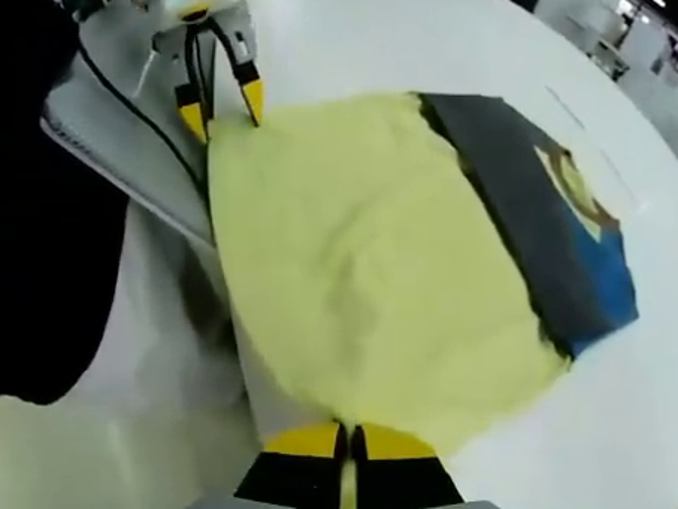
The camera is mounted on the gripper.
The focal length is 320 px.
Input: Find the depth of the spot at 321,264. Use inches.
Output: 8.8 inches, roughly.
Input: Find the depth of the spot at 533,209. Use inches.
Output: 10.8 inches, roughly.
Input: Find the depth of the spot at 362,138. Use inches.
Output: 11.5 inches, roughly.
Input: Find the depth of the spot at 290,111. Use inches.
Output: 12.0 inches, roughly.
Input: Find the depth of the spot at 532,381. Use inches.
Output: 7.7 inches, roughly.
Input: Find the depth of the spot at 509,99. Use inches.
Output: 15.1 inches, roughly.
